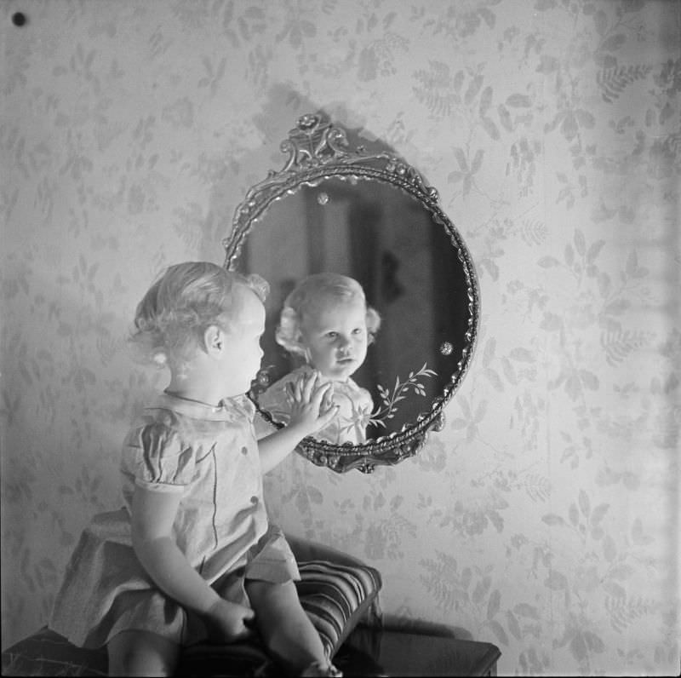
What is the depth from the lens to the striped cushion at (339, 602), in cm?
135.3
